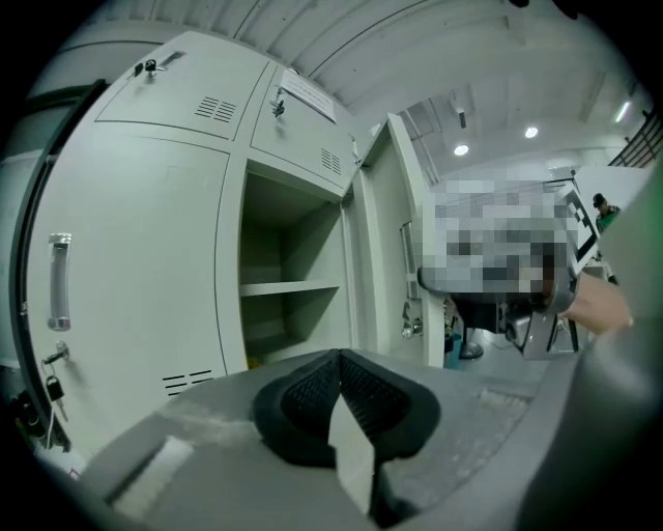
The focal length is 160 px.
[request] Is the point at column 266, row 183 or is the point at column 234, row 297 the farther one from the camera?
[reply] the point at column 266, row 183
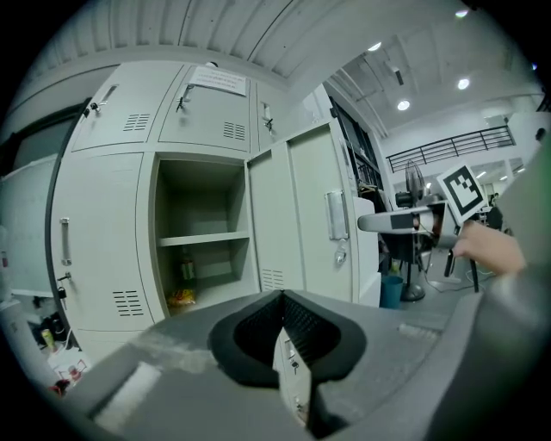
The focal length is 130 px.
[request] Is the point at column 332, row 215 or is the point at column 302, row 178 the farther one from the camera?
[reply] the point at column 302, row 178
